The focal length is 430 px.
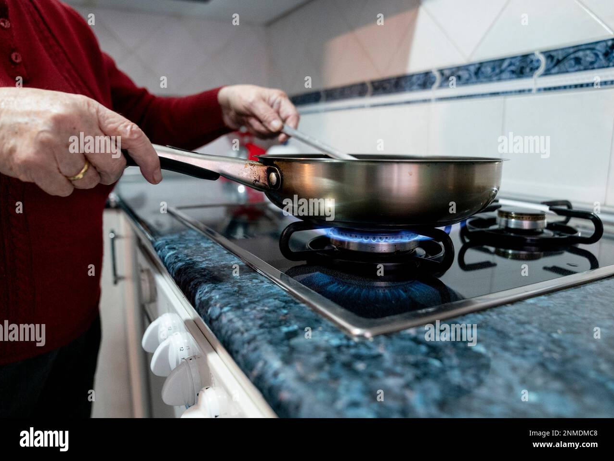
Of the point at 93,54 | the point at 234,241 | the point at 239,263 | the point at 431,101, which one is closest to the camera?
the point at 239,263

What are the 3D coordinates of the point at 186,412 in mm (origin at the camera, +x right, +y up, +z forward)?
(-96, -145, 341)

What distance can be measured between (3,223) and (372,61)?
1007mm

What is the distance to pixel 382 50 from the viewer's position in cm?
117

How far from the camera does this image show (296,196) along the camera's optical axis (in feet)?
1.47

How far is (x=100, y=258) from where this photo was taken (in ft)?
2.35

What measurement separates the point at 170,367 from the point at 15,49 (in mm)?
482

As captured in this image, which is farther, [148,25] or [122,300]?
[148,25]

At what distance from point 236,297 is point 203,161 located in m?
0.15

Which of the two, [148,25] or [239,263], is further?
[148,25]

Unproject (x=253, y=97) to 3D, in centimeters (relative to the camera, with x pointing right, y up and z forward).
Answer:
(-10, 25, 80)

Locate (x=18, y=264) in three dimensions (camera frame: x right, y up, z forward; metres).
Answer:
(-0.38, -0.05, 0.57)

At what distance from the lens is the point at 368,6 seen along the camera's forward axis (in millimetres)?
1210

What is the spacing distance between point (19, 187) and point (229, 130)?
47 centimetres

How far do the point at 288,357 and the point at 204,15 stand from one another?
1.76m

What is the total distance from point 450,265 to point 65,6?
0.75 m

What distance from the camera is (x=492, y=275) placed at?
457 mm

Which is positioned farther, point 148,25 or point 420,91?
point 148,25

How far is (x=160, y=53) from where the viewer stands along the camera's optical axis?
1.72 m

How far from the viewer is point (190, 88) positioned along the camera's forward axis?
178 centimetres

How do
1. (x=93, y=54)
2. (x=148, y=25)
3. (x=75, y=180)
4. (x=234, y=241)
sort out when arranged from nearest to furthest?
1. (x=75, y=180)
2. (x=234, y=241)
3. (x=93, y=54)
4. (x=148, y=25)

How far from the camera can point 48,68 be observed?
0.62m

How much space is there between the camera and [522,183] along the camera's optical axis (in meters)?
0.86
